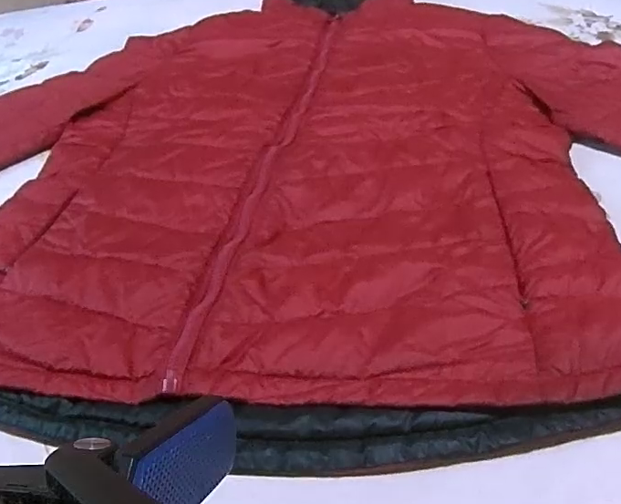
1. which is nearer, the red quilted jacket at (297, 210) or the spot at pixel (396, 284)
the spot at pixel (396, 284)
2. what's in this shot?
A zipped-up red quilted jacket with a dark lining lies flat on a white surface with a faded print, with a black and blue gripper part at the lower left.
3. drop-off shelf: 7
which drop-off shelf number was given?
The drop-off shelf is 7.
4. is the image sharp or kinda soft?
It's a bit soft, with fine detail smeared.
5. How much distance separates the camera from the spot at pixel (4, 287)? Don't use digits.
thirty-four centimetres
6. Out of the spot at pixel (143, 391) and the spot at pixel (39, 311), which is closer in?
the spot at pixel (143, 391)
